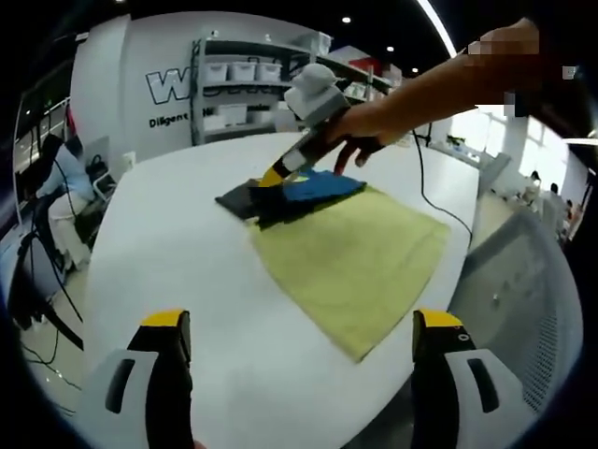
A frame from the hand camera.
Does the camera see the flat yellow-green cloth template at <360, 252> at a greater distance than the garment at <290, 192>?
A. Yes
B. No
B. No

Which is at less depth: the round white table at <169, 243> or the point at <222, 79>?
A. the round white table at <169, 243>
B. the point at <222, 79>
A. the round white table at <169, 243>

The point at <159, 280> is it farther from camera than the point at <263, 97>?
A. Yes
B. No
B. No

